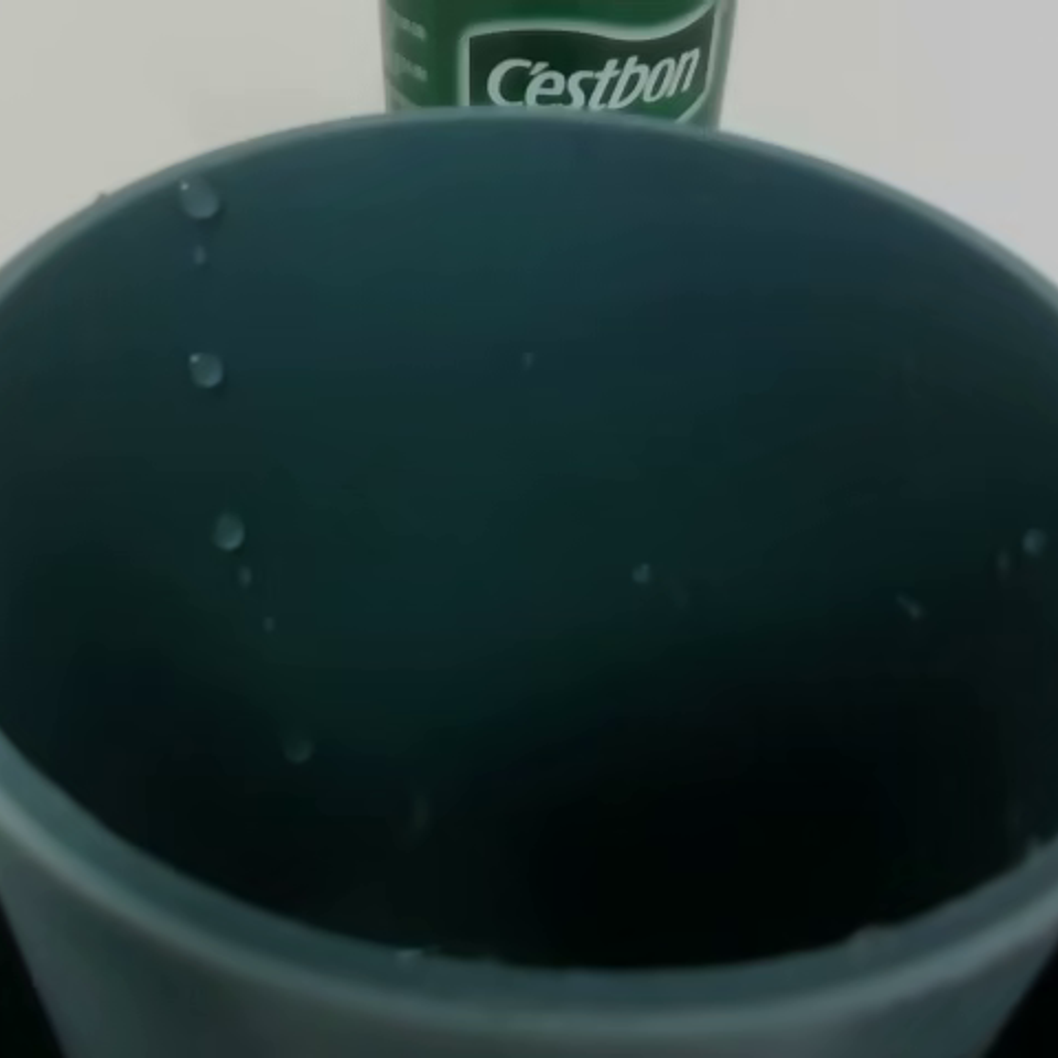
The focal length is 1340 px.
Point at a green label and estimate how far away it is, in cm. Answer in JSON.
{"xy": [576, 65], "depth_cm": 21.4}
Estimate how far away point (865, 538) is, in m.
0.11
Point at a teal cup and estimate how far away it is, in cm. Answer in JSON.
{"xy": [523, 585], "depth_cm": 13.5}
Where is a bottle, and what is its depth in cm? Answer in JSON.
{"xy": [620, 56], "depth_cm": 21.4}
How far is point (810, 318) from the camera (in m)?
0.11
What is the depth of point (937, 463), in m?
0.10
